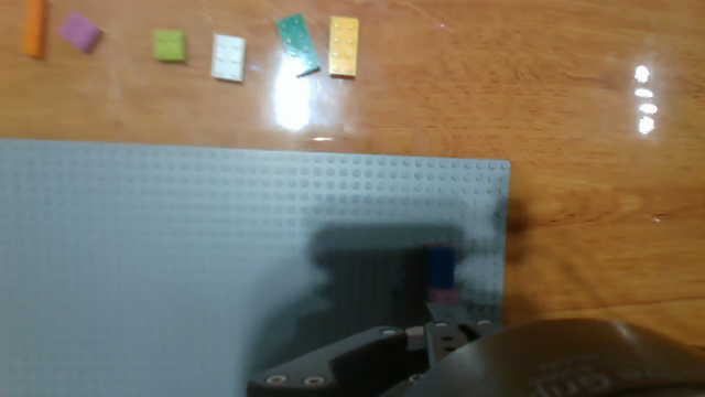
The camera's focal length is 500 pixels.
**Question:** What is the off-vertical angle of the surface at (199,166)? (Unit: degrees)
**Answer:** about 89 degrees

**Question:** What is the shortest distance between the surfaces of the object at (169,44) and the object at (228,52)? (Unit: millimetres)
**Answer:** about 15 millimetres

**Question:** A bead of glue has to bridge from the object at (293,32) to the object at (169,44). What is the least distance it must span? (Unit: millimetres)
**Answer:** about 53 millimetres

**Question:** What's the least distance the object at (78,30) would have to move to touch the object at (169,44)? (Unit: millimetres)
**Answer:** about 30 millimetres

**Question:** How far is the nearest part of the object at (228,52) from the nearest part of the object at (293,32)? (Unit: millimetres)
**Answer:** about 20 millimetres

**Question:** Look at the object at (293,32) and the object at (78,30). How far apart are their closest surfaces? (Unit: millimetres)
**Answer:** about 99 millimetres

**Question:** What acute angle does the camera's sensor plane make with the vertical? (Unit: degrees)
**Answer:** about 82 degrees

